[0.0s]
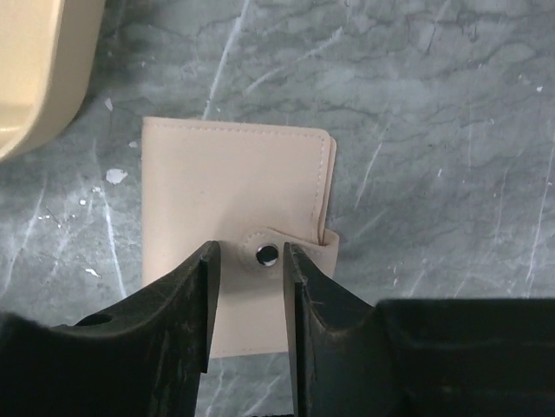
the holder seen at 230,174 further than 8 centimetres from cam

Yes.

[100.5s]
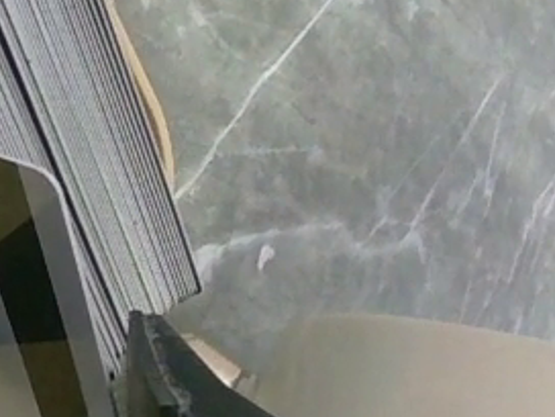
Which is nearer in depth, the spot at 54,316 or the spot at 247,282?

The spot at 54,316.

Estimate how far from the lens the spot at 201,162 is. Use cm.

28.2 centimetres.

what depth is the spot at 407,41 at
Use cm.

37.2 centimetres.

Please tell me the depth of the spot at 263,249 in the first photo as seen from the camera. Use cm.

16.7 centimetres.

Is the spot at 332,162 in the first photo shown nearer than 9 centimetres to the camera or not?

No.

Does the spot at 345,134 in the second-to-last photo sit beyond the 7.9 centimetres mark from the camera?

Yes.

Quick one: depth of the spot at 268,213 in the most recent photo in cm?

31.5 centimetres.

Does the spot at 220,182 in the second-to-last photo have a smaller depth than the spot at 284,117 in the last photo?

Yes.

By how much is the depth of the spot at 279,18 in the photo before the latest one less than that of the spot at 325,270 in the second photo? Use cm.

20.5 centimetres.

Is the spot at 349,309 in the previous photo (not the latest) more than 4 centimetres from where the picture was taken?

Yes.

